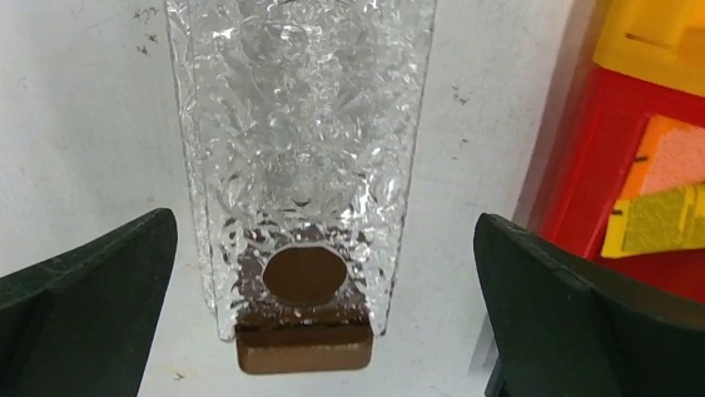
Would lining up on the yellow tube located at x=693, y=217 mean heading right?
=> Yes.
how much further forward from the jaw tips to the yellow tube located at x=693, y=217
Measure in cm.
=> 5.6
